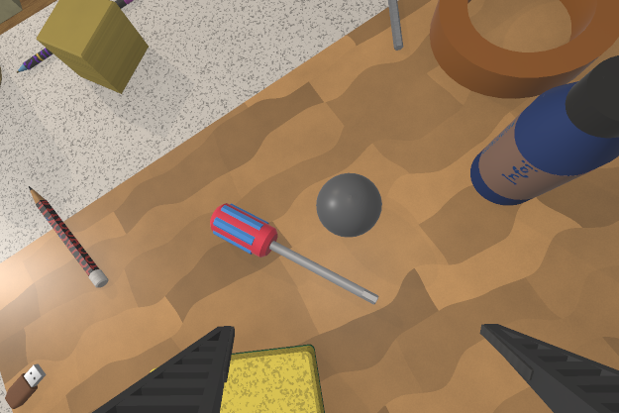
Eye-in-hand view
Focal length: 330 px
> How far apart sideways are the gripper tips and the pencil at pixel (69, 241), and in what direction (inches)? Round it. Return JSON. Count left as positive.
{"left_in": 8}
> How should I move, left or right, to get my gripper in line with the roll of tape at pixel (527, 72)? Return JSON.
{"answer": "right"}
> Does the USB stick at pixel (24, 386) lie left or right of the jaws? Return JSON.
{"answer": "left"}
